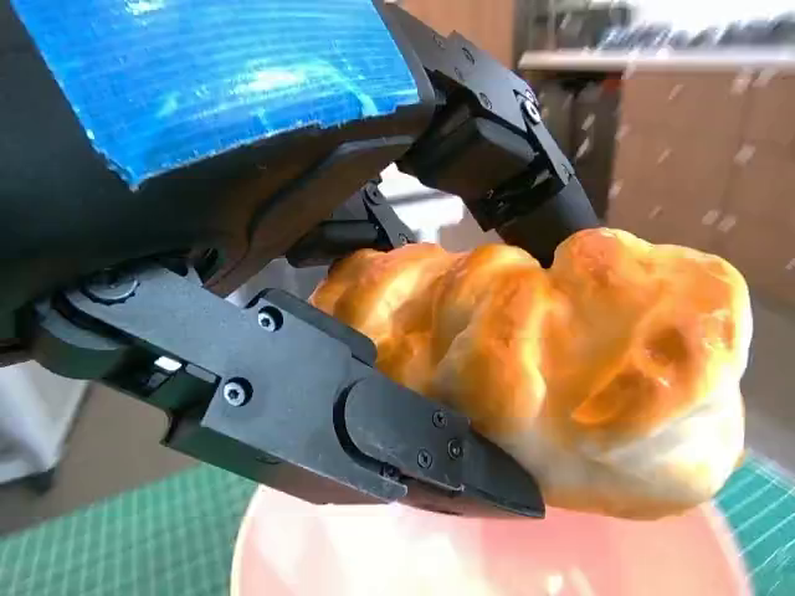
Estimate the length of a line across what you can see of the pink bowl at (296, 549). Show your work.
True size ≈ 19.7 cm
Edge pixels: (237, 541), (733, 541)
Size in pixels = 733 − 237 = 496 px
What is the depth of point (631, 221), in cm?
245.3
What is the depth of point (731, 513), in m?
0.30
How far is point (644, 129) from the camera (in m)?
2.28
